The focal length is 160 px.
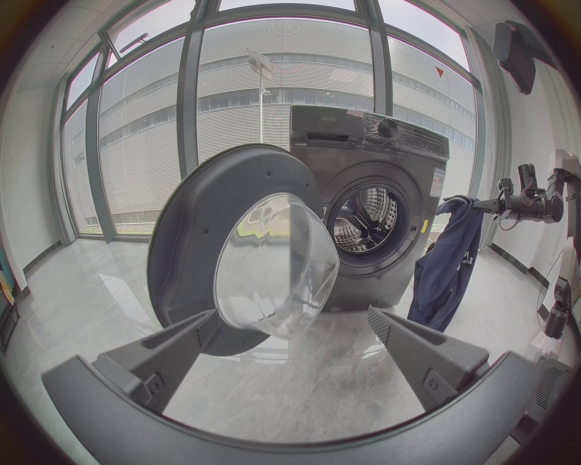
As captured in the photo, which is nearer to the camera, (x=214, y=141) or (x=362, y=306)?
(x=362, y=306)

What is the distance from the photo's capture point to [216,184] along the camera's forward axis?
17.1 centimetres

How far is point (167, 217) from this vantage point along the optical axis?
0.148m

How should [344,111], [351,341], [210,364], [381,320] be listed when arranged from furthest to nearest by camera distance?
[351,341]
[210,364]
[344,111]
[381,320]

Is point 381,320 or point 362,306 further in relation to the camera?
point 362,306

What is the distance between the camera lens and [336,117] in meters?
0.375

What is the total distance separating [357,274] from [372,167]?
0.412 metres

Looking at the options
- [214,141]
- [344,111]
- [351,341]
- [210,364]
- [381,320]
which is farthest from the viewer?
[214,141]

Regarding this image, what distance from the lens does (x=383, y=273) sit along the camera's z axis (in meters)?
0.602

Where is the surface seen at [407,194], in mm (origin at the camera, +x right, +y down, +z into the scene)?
(416, -134, 470)

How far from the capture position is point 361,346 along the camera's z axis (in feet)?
1.776

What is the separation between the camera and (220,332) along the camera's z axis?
8.84 inches

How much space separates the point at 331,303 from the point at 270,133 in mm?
1194

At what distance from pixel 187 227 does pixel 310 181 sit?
10.79 inches

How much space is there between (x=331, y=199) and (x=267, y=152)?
0.315 metres

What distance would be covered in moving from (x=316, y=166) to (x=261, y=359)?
723 millimetres

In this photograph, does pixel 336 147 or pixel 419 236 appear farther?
pixel 419 236

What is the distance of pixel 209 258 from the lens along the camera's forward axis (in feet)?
0.617

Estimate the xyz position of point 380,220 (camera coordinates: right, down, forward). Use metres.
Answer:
(0.483, -0.062, 0.774)

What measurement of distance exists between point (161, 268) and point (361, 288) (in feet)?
2.307

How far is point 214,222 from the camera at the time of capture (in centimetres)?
18.2

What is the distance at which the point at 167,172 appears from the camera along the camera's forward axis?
108.8cm

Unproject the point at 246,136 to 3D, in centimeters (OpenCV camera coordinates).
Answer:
(-34.0, -73.4, 107.1)
